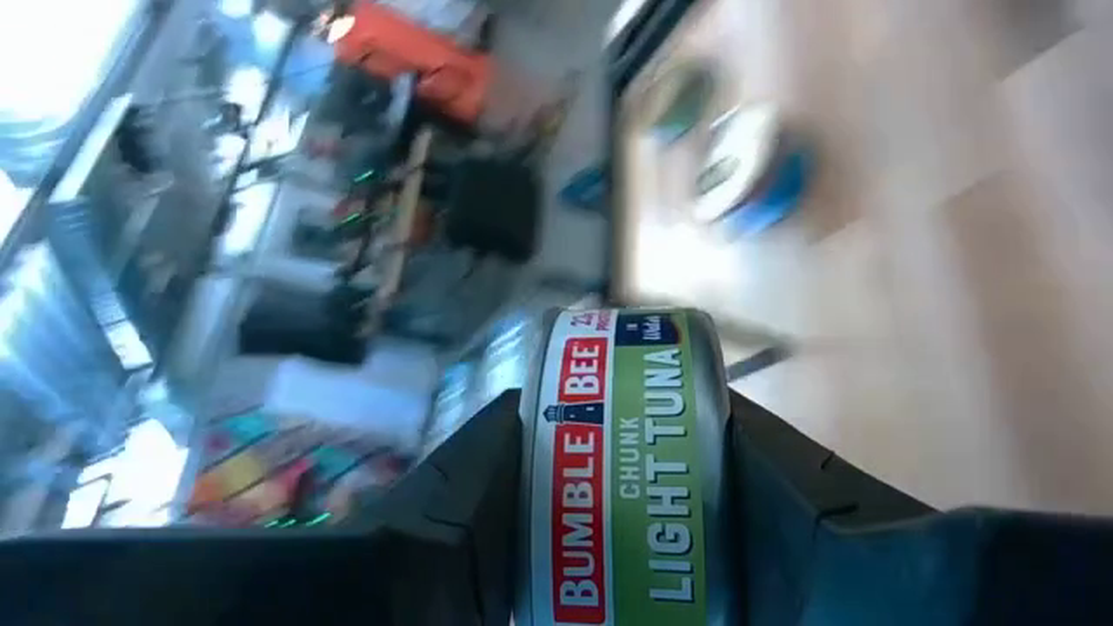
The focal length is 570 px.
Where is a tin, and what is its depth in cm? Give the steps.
Pixel: (623, 466)
Opposite edges: (524, 466), (722, 466)
Apparent span = 722 - 524 = 198 px
Physical span ≈ 2.8 cm
Depth = focal length × physical span / apparent span = 570 × 2.8 / 198 = 8.1 cm
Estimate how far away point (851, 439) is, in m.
0.313
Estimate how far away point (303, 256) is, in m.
4.126
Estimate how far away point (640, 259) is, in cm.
59.3
